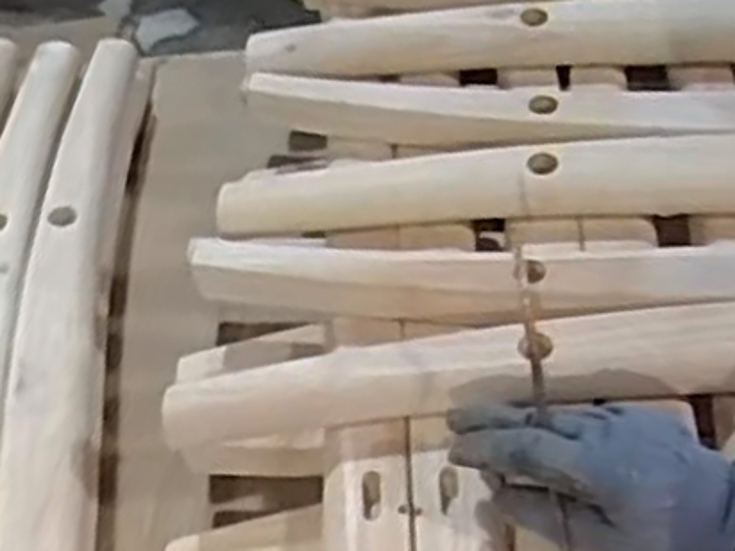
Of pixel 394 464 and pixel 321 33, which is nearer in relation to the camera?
pixel 394 464

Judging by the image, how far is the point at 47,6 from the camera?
101.15 inches

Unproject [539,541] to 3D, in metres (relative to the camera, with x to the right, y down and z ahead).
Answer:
(0.082, 0.127, 0.545)

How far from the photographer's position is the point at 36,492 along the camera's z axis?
652 mm

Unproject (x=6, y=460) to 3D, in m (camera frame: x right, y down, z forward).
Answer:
(-0.200, 0.104, 0.671)

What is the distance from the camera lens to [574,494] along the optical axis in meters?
0.514

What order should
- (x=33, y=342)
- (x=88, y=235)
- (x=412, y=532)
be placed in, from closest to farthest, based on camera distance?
(x=412, y=532)
(x=33, y=342)
(x=88, y=235)

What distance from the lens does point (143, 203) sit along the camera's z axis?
900mm

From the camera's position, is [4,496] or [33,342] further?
[33,342]

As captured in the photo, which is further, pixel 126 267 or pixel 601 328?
pixel 126 267

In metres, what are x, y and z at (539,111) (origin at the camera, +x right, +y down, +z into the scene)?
(0.106, -0.100, 0.714)

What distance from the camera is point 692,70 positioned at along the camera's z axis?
0.762m

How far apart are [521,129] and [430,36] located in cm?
11.7

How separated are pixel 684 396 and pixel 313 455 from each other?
0.683ft

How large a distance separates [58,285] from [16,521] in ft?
0.593

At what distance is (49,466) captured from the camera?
0.668 metres

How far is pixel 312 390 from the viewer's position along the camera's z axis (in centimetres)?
59.7

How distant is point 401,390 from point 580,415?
0.104 metres

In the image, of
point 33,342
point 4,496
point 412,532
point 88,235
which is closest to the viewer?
point 412,532

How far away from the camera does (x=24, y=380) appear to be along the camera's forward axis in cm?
71.2

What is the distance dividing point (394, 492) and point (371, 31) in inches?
13.59

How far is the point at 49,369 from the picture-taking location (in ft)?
2.371

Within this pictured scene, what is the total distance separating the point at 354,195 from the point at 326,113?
3.22 inches
